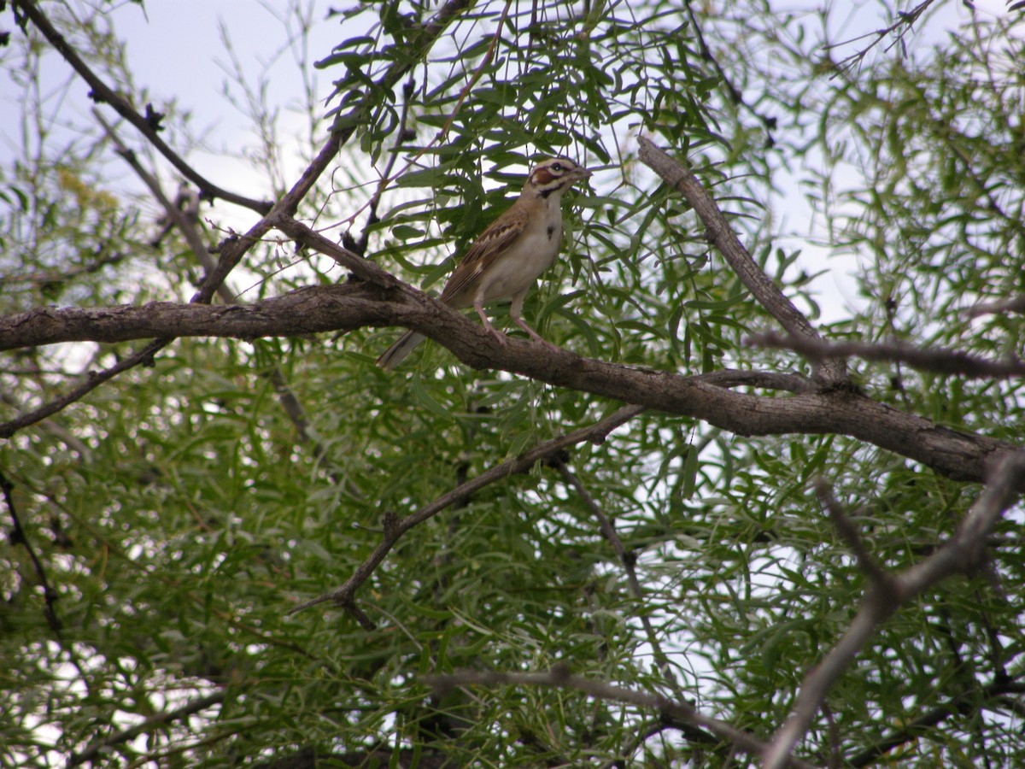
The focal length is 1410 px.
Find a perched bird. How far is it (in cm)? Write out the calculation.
Position in the image: (506, 255)
Endpoints: (389, 369), (580, 166)
Size in pixels = sqrt((580 - 389)**2 + (369 - 166)**2) = 279 px
True size ~ 16.0 cm
Depth = focal length * true size / size in pixels = 1410 * 16.0 / 279 = 80.9 cm
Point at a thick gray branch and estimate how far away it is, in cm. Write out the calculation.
Position in the image: (737, 253)
Endpoints: (642, 137), (841, 383)
Size in pixels = sqrt((841 - 642)**2 + (383 - 137)**2) = 316 px
True size ~ 16.4 cm
Depth = focal length * true size / size in pixels = 1410 * 16.4 / 316 = 73.2 cm
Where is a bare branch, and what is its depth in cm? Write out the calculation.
Position in the image: (463, 492)
Endpoints: (288, 612), (639, 406)
Size in pixels = sqrt((639 - 288)**2 + (612 - 406)**2) = 407 px
True size ~ 20.7 cm
Depth = focal length * true size / size in pixels = 1410 * 20.7 / 407 = 71.7 cm
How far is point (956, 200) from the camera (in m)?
0.825
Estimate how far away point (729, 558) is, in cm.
75.6
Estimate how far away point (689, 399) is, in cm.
68.0
